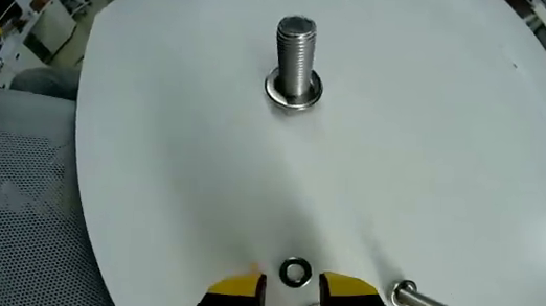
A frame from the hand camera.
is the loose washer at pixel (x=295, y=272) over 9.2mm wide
Yes
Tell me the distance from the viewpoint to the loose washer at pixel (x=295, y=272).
125mm
